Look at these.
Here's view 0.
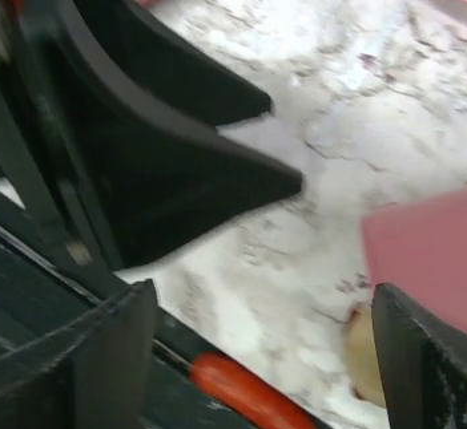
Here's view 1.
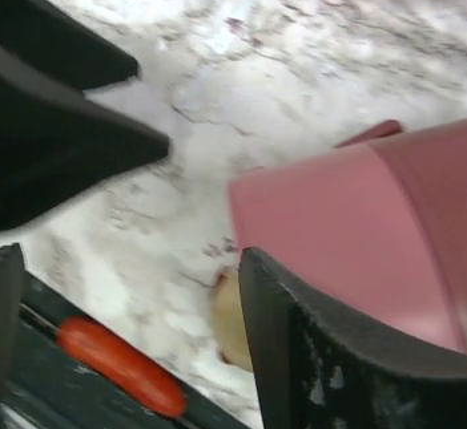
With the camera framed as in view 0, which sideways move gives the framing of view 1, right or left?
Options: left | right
right

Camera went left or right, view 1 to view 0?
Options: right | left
left

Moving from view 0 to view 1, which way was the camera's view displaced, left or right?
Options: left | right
right

